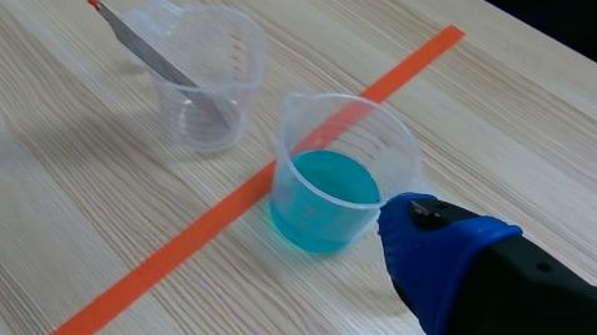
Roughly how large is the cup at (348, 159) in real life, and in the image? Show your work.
Actual size ≈ 11.1 cm
Opposite edges: (338, 251), (356, 97)
Apparent size = √((356 − 338)² + (251 − 97)²) = 155 px
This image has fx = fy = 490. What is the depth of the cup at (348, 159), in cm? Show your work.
Depth = focal length × actual size ÷ apparent size = 490 × 11.1 ÷ 155 = 35.1 cm
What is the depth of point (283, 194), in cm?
33.2
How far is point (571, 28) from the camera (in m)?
0.585
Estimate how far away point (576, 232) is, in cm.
38.8
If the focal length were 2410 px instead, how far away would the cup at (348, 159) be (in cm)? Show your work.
Depth = focal length × actual size ÷ apparent size = 2410 × 11.1 ÷ 155 = 172.6 cm
